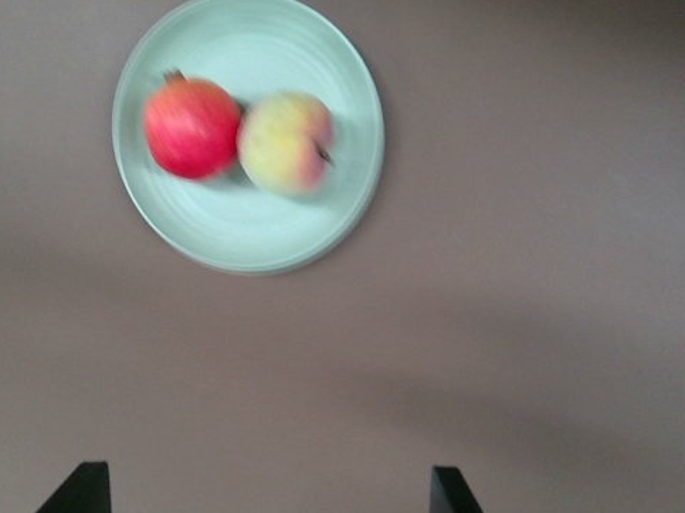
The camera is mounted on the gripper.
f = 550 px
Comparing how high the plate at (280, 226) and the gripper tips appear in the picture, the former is higher.
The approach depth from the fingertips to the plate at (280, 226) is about 33.4 centimeters.
